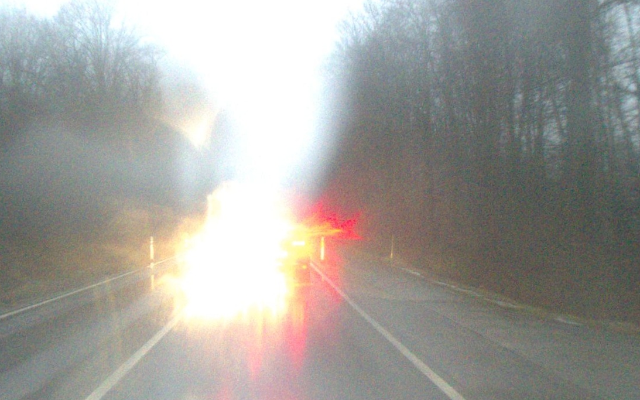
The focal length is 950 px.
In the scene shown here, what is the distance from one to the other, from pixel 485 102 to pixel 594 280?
24.3ft

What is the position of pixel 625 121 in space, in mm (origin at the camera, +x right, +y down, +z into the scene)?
(9318, -2266, 29190)

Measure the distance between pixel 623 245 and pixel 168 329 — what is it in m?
14.2

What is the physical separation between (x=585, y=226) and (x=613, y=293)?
4887 mm

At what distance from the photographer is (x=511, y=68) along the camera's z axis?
31.0 metres

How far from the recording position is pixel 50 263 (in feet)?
145

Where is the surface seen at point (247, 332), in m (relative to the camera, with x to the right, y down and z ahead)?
(-1.81, 3.18, 23.69)

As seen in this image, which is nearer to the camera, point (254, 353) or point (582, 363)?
point (582, 363)

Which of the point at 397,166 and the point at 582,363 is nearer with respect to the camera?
the point at 582,363

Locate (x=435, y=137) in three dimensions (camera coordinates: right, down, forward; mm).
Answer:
(6671, -3446, 55126)

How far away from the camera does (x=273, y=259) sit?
2385 cm

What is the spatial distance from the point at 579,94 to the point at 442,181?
1831cm

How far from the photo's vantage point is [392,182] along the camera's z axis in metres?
62.5

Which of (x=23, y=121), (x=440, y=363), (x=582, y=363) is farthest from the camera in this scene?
(x=23, y=121)

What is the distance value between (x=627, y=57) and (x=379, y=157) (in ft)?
124

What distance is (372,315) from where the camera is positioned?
1699cm

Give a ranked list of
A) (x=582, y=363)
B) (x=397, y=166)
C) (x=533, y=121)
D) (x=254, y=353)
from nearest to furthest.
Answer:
(x=582, y=363) < (x=254, y=353) < (x=533, y=121) < (x=397, y=166)

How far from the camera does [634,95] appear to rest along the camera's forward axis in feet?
79.5

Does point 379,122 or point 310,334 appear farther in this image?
point 379,122

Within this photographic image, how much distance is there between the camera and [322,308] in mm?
23853

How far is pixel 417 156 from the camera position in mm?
54593

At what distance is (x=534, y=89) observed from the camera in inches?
1327

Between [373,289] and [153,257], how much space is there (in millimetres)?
23145
